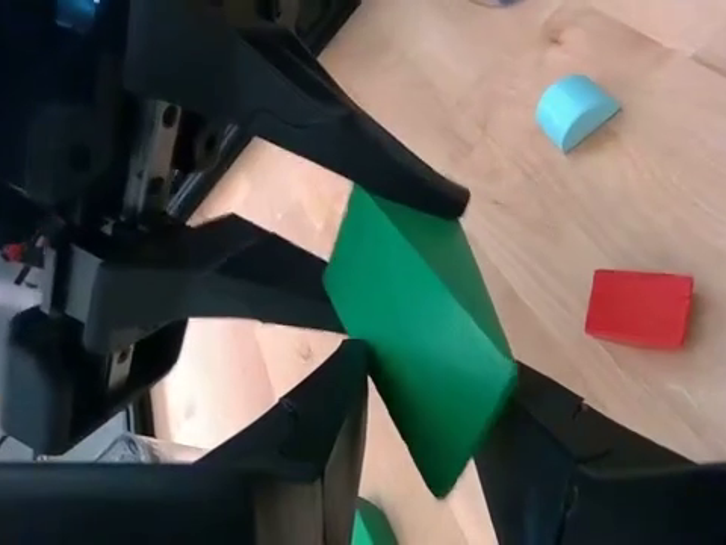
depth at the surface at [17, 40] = 109 millimetres
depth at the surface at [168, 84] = 105 millimetres
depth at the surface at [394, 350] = 99 millimetres
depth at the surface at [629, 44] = 263 millimetres
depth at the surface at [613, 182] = 246 millimetres
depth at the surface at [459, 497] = 249 millimetres
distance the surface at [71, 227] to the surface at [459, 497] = 215 millimetres
